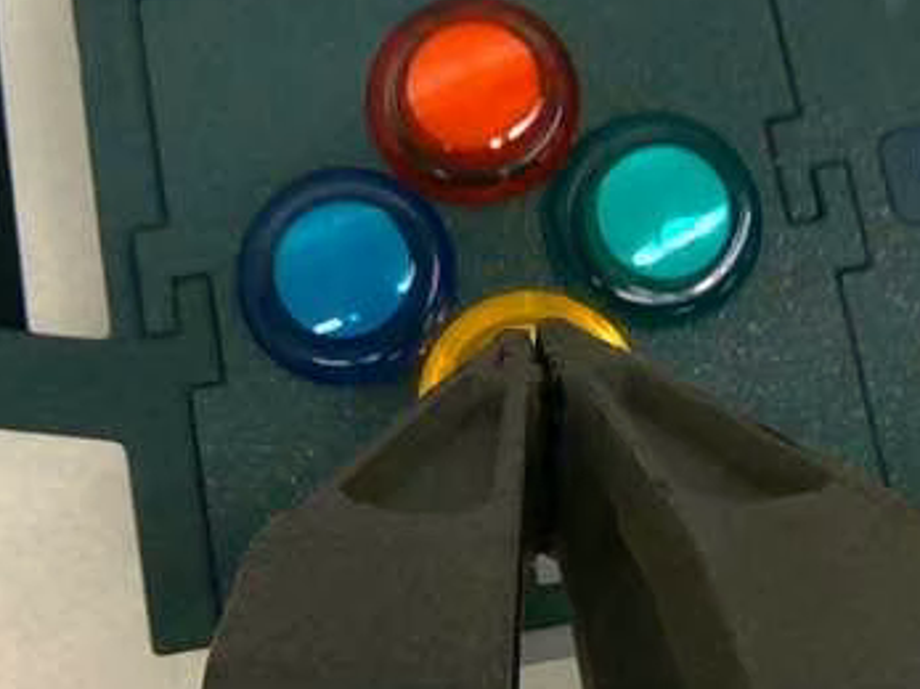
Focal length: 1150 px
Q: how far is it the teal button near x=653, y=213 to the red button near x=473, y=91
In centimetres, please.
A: approximately 3.2 cm
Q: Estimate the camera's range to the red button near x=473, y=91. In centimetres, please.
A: approximately 17.1 cm
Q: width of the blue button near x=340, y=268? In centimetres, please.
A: approximately 3.0 cm
